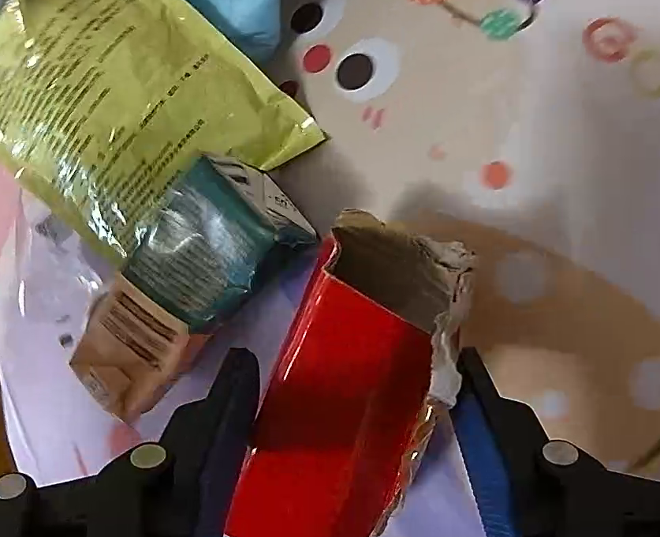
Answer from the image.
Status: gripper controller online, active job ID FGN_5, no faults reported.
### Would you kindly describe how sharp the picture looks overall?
The picture looks somewhat soft, with the small print on the packaging too blurry to read clearly.

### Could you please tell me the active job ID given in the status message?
FGN_5

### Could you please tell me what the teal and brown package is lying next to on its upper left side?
It is lying next to a shiny yellow-green bag.

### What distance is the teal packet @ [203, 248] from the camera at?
185 mm

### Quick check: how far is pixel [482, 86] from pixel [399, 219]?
73 mm

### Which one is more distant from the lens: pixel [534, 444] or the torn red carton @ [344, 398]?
The torn red carton @ [344, 398]

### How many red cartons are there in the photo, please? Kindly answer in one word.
One

